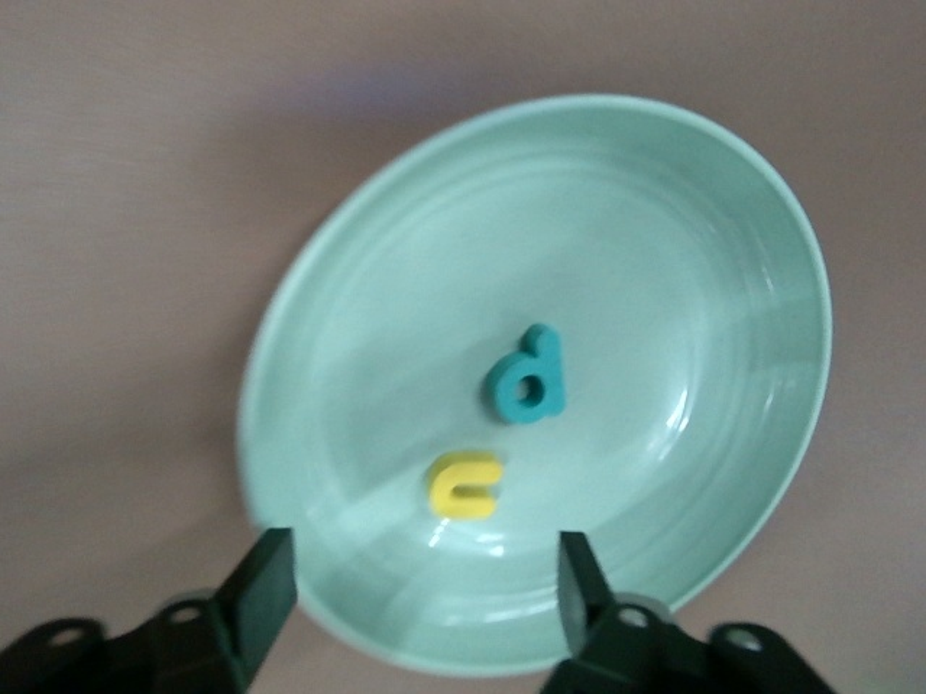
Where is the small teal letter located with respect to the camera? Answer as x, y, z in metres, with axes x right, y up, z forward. (0.020, -0.011, 0.190)
